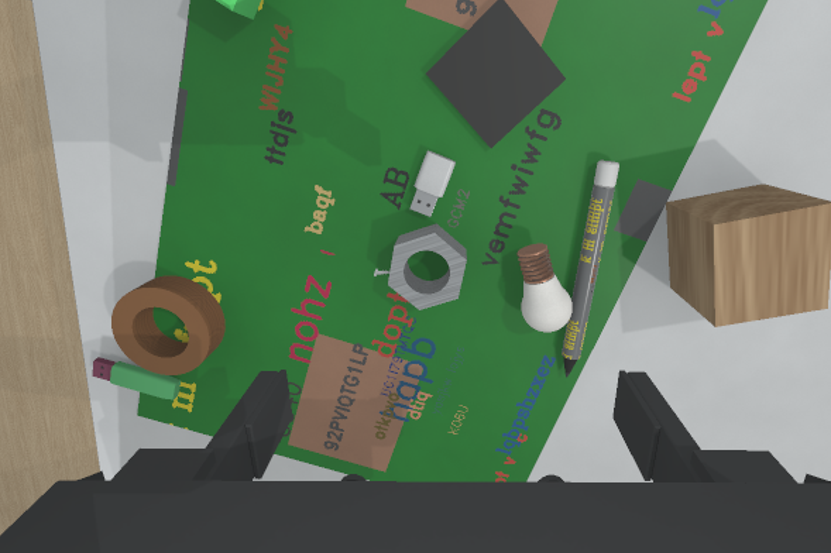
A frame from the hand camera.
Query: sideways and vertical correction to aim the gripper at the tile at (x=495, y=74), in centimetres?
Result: 2.1 centimetres right, 9.5 centimetres up.
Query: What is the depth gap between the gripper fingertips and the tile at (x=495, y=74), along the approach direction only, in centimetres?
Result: Approximately 12.9 centimetres.
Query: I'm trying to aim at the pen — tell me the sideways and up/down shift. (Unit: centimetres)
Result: 7.4 centimetres right, 0.2 centimetres up.
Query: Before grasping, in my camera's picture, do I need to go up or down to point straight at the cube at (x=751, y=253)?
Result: Up.
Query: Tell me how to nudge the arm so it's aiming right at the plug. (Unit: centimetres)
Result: 1.1 centimetres left, 4.3 centimetres up.
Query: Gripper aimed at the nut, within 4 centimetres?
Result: Yep.
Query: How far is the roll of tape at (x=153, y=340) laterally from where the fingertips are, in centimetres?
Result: 17.7 centimetres left.
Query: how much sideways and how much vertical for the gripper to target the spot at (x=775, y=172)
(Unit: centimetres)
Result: 17.1 centimetres right, 4.7 centimetres up.
